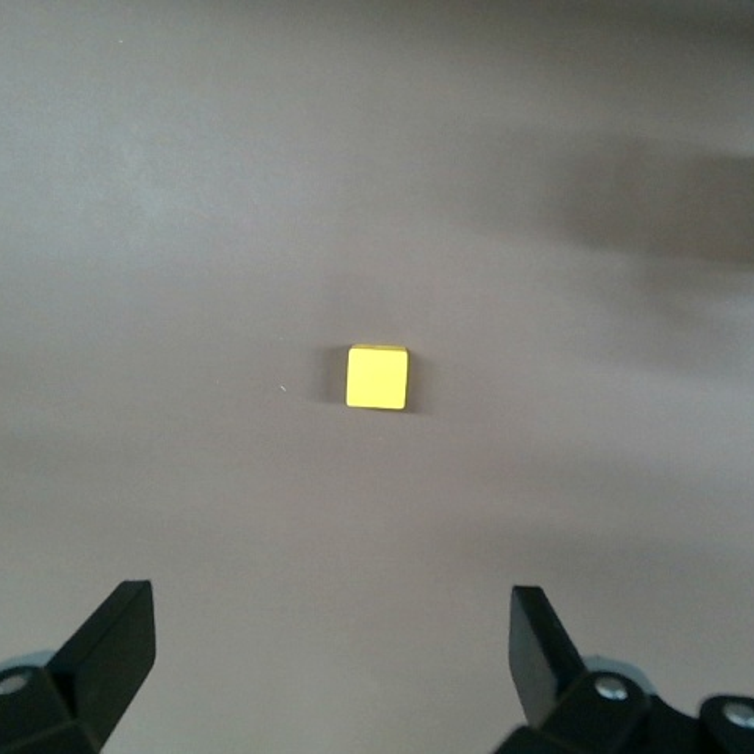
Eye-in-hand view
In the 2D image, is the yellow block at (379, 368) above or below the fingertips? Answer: above
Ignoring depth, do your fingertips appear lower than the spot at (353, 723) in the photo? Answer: no
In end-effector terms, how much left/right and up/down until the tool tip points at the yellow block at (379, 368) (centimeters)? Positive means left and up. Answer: -1.5, 2.8
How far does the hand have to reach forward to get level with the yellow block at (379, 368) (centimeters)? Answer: 35.4
